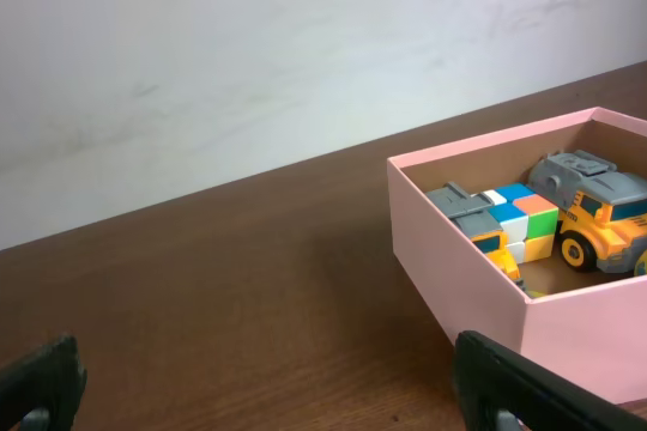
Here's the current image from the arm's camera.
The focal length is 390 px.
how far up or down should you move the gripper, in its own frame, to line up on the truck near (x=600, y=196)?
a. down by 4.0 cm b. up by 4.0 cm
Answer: a
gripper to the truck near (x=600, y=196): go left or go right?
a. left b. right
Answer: b
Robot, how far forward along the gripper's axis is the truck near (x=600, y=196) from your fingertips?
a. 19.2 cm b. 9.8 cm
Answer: a
